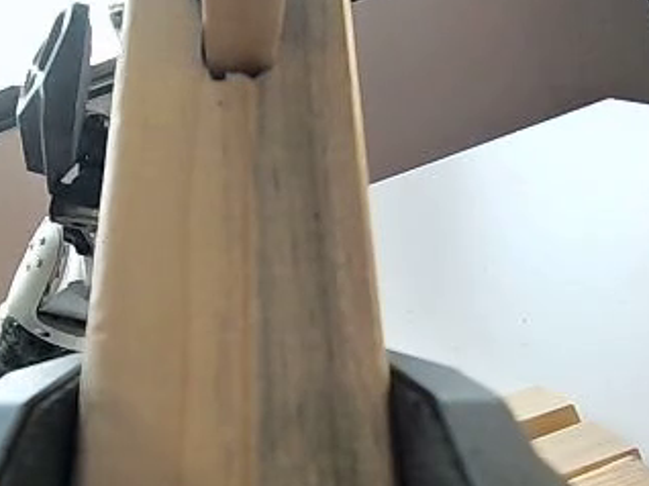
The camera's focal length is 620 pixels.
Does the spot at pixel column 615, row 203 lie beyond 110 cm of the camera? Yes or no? no
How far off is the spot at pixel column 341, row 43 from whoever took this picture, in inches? roughly 4.3 in
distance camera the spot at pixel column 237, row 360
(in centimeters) roughly 8.2 cm
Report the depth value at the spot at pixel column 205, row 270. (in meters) roughly 0.088 m
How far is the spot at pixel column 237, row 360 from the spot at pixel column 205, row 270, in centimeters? roughly 1.5 cm
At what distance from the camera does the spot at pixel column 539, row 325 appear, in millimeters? roughly 501 mm
